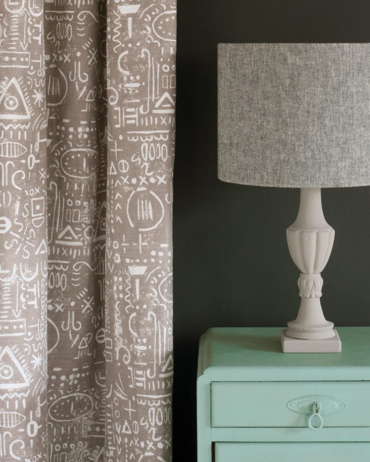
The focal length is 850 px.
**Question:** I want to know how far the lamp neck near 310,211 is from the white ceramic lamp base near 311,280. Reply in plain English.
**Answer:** From the lamp neck near 310,211 to the white ceramic lamp base near 311,280 it is 0.13 m.

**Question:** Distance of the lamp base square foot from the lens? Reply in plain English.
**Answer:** In this image, the depth of the lamp base square foot is roughly 1.62 m.

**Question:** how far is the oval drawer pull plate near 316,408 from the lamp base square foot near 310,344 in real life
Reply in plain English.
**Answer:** The straight-line distance between the lamp base square foot near 310,344 and the oval drawer pull plate near 316,408 is 0.13 m.

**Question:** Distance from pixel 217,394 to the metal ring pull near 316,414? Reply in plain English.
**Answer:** Measured point to point, the metal ring pull near 316,414 and pixel 217,394 are 0.18 m apart.

